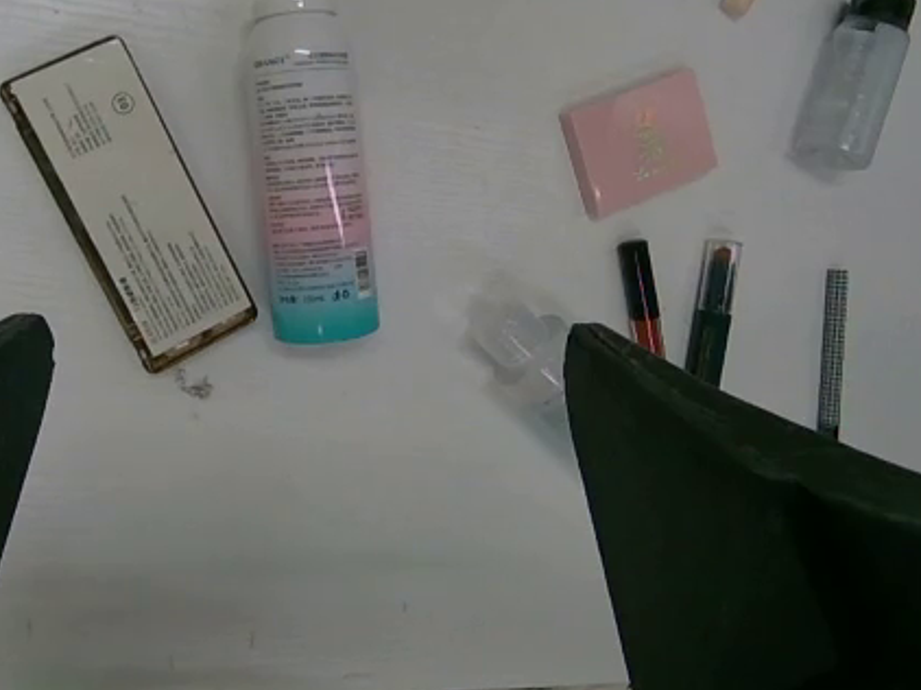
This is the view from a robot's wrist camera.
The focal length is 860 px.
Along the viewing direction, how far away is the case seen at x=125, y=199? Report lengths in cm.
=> 33.7 centimeters.
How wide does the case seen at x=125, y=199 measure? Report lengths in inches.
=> 2.0 inches.
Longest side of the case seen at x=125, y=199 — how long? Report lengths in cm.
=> 12.8 centimeters.
